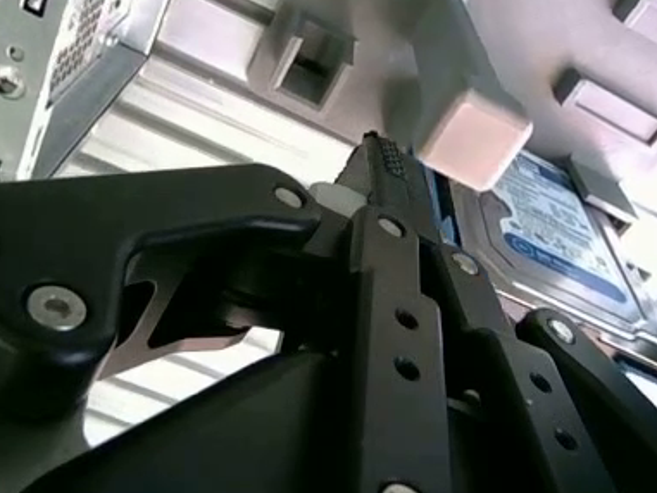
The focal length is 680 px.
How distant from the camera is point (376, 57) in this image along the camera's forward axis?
1.112 feet

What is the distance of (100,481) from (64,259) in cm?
2.9

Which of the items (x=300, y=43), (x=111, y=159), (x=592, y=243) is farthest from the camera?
(x=111, y=159)

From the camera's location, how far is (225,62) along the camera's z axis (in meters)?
0.35

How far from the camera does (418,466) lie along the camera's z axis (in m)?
0.07

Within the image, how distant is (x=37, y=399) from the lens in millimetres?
72

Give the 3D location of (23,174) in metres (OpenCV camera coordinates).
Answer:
(-0.089, -0.021, 0.198)

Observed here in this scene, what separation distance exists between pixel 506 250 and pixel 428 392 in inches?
7.05

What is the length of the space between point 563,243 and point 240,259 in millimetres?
205

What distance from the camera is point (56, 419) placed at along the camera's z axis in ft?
0.25

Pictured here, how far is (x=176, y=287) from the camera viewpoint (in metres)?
0.10

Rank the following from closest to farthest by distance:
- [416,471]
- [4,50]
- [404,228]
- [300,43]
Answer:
[416,471] < [404,228] < [4,50] < [300,43]

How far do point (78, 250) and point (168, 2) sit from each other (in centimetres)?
27.7

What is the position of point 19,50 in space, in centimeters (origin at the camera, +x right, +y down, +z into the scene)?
(-8.0, -5.1, 17.4)

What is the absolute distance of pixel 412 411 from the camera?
0.08m

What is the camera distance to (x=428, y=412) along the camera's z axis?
79 millimetres

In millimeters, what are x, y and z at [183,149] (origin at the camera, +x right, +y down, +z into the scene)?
(-80, -54, 377)

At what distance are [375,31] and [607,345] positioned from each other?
0.603ft

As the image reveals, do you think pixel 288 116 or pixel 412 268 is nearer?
pixel 412 268

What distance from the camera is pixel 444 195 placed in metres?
0.27

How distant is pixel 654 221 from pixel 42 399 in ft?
1.27

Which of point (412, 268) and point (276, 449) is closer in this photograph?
point (276, 449)

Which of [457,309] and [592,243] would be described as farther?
[592,243]
